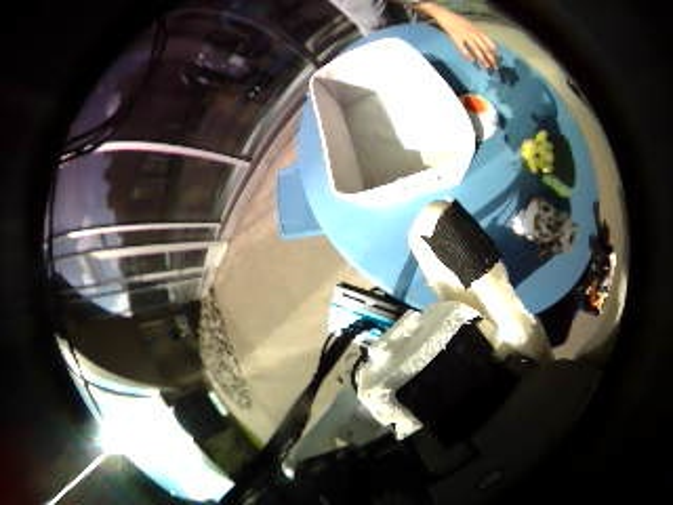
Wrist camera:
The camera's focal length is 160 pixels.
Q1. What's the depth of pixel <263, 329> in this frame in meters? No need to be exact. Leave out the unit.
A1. 2.1

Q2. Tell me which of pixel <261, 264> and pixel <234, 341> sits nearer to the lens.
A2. pixel <261, 264>

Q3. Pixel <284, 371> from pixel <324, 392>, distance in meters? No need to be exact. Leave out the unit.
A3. 0.7

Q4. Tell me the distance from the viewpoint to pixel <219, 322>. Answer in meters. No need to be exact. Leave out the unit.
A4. 3.1

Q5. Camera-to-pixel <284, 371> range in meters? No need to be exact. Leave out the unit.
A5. 2.0

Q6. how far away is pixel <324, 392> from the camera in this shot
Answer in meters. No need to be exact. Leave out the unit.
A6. 1.6

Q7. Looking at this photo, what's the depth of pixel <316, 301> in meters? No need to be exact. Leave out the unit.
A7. 1.5

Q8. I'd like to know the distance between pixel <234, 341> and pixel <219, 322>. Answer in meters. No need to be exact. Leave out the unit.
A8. 0.6

